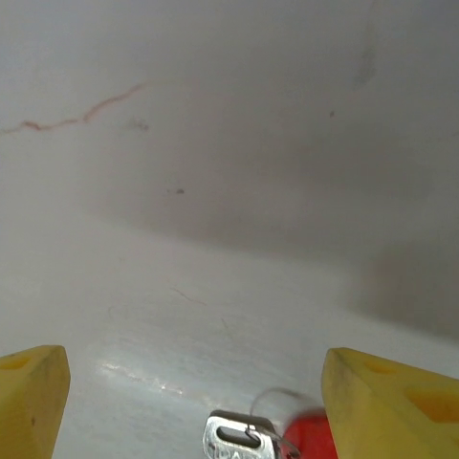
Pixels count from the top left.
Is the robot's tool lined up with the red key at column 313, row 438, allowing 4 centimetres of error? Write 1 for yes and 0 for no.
0
